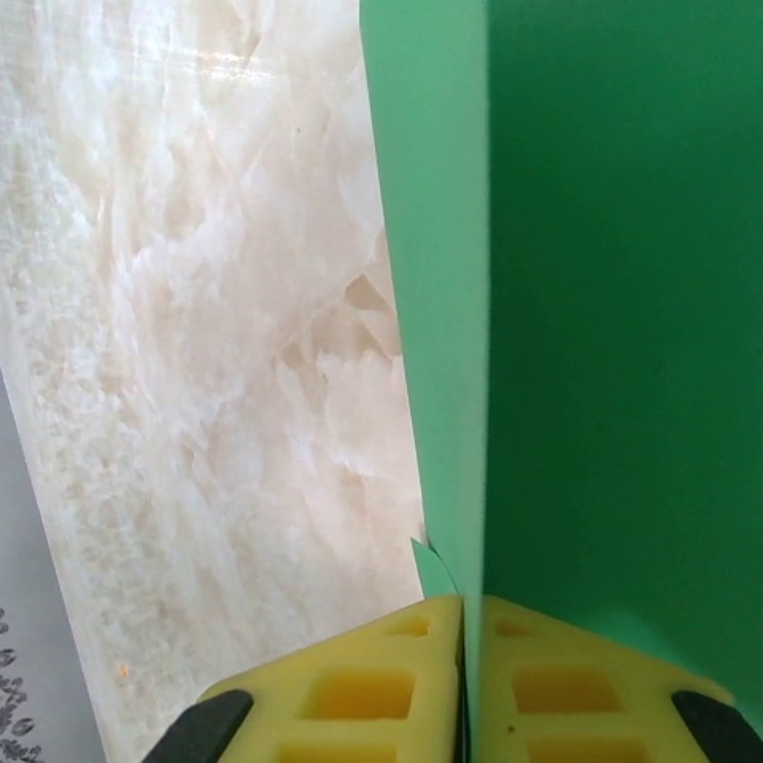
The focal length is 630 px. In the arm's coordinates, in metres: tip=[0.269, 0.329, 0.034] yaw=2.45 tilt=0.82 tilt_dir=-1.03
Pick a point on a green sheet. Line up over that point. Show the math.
Green sheet: pixel (727, 202)
Spot straight below the gripper: (559, 570)
Error right in the picture ≈ 0.024 m
Error up in the picture ≈ 0.060 m
Picture right, in the arm's axes = (cos(yaw), sin(yaw)) = (cos(2.45), sin(2.45)) = (-0.770, 0.638)
Picture up, in the arm's axes = (-sin(yaw), cos(yaw)) = (-0.638, -0.770)
Move = error right * picture right + error up * picture up = 0.024 * (-0.770, 0.638) + 0.060 * (-0.638, -0.770) = (-0.057, -0.031) m
Target = tip + move = (0.269, 0.329) + (-0.057, -0.031) = (0.212, 0.298) m
Distance to move = sqrt((-0.057)^2 + (-0.031)^2) = 0.065 m
Lined up to begin with (within 0.02 m)? 0.065 >= 0.02, so no
